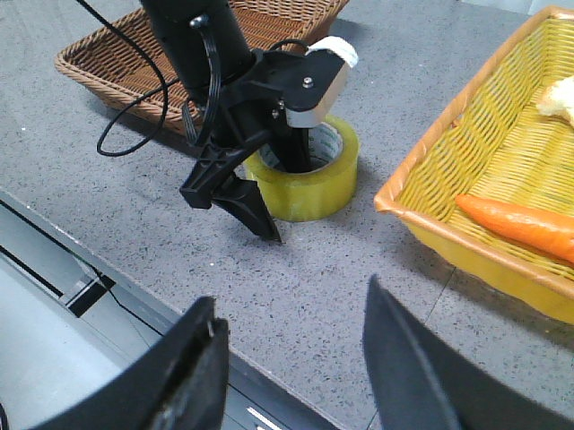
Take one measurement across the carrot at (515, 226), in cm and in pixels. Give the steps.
Actual size ≈ 2.7 cm
Endpoints: (511, 238), (523, 206)
Apparent size = sqrt((523 - 511)^2 + (238 - 206)^2) = 34 px
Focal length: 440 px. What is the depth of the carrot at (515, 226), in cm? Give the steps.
Depth = focal length * actual size / apparent size = 440 * 2.7 / 34 = 34.9 cm
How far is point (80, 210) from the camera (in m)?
0.45
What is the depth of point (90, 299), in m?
0.66
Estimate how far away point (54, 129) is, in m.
0.55
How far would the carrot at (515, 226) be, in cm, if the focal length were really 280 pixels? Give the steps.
Depth = focal length * actual size / apparent size = 280 * 2.7 / 34 = 22.2 cm
